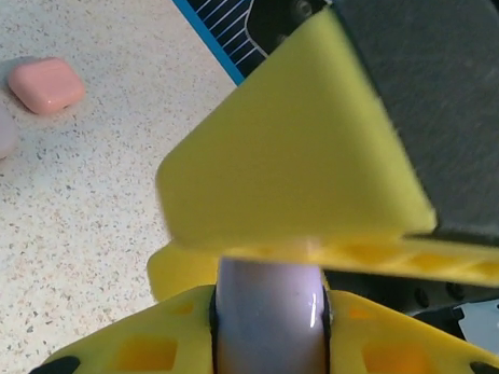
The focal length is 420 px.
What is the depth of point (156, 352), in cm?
7.0
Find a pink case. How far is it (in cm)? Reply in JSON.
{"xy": [45, 84], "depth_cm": 33.3}
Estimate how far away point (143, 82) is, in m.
0.479
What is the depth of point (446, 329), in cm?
42.8
